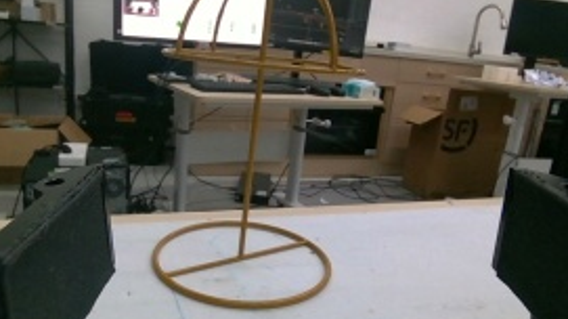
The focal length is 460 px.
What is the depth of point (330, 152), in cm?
300.0
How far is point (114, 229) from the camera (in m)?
0.453
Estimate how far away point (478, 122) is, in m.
2.659
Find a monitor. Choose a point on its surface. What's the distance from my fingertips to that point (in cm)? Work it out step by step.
Where the fingertips would meet: pixel (297, 195), depth ≈ 11.4 cm
Monitor: pixel (550, 24), depth ≈ 282.1 cm
Ahead = object depth − fingertip depth = 282.1 − 11.4 = 270.7 cm
Right of the fingertips ≈ 181.3 cm
Down from the fingertips ≈ -89.1 cm
Total distance = √(ahead² + right² + down²) = √(270.7² + 181.3² + (-89.1)²) = 337.8 cm
